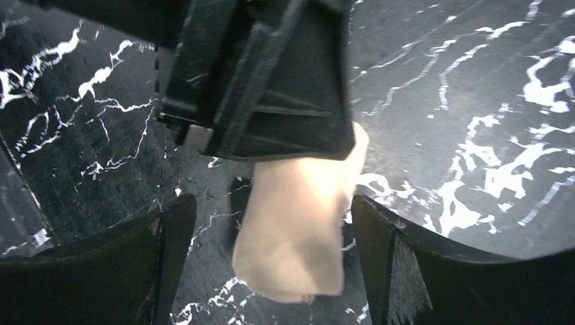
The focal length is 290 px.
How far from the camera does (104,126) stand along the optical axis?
0.659ft

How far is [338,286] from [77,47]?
0.234 meters

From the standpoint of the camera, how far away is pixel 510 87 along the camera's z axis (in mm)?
168

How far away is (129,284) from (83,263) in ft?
0.077

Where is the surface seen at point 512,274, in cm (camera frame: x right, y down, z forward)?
(3.6, 1.7, 4.7)

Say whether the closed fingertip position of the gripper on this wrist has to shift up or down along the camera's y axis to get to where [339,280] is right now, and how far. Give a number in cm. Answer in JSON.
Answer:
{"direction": "down", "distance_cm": 4.6}

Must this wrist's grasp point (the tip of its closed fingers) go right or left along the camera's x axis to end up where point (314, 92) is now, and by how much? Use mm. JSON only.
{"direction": "right", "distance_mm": 19}

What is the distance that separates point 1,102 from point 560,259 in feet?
1.000

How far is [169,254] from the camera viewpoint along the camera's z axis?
0.377 feet

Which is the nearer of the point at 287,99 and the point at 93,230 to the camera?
the point at 287,99

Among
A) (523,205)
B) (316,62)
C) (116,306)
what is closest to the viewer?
(116,306)

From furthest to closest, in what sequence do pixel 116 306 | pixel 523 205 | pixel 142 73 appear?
pixel 142 73 → pixel 523 205 → pixel 116 306

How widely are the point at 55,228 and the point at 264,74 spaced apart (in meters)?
0.209

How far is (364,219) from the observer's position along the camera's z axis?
12.6 cm

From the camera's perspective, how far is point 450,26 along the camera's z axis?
0.565ft

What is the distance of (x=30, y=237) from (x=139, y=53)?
15.5 cm

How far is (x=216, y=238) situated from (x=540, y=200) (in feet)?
0.639

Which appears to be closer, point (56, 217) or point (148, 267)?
point (148, 267)

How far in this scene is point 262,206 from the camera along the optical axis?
6.13 inches

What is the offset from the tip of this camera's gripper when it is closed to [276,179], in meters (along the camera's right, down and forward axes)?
(0.002, -0.010, 0.008)

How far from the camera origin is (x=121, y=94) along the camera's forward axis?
0.654ft

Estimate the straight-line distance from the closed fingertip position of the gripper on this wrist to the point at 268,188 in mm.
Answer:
10

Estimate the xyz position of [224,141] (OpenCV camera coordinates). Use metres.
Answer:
(-0.022, -0.008, 0.101)

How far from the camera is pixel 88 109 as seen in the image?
0.202m

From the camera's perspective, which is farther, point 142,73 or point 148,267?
point 142,73

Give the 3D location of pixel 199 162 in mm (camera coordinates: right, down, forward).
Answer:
(-58, -2, 192)

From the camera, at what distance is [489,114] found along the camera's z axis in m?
0.170
